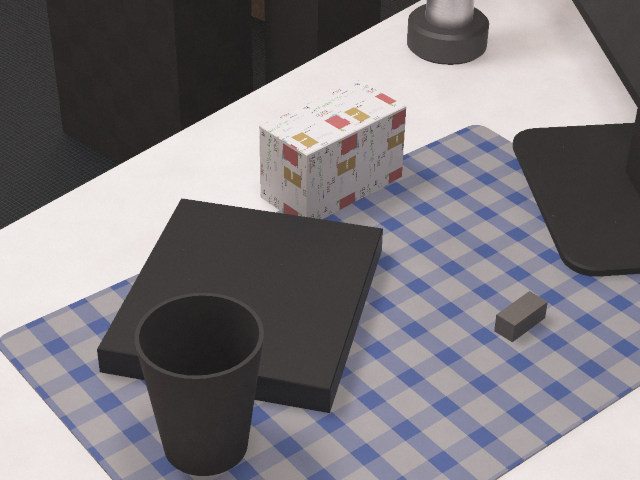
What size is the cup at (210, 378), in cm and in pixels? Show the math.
True size ≈ 12.3 cm
Opposite edges: (188, 294), (234, 465)
Apparent size = sqrt((234 - 188)^2 + (465 - 294)^2) = 177 px
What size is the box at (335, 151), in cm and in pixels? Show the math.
True size ≈ 14.2 cm
Opposite edges: (260, 186), (405, 119)
Apparent size = sqrt((405 - 260)^2 + (186 - 119)^2) = 160 px
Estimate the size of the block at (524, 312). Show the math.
True size ≈ 4.6 cm
Opposite edges: (498, 332), (543, 299)
Apparent size = sqrt((543 - 498)^2 + (332 - 299)^2) = 56 px
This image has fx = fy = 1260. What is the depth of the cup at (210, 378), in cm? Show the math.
Depth = focal length * true size / apparent size = 1260 * 12.3 / 177 = 87.6 cm
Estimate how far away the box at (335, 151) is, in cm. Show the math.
Depth = focal length * true size / apparent size = 1260 * 14.2 / 160 = 111.8 cm
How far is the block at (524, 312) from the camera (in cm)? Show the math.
Depth = focal length * true size / apparent size = 1260 * 4.6 / 56 = 103.5 cm
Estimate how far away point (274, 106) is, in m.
1.26
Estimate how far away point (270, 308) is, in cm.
96.9
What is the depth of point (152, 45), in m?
2.32
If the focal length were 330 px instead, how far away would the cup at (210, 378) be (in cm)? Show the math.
Depth = focal length * true size / apparent size = 330 * 12.3 / 177 = 22.9 cm
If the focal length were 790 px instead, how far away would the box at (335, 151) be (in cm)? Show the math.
Depth = focal length * true size / apparent size = 790 * 14.2 / 160 = 70.1 cm
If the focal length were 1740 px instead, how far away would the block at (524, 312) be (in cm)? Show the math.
Depth = focal length * true size / apparent size = 1740 * 4.6 / 56 = 142.9 cm
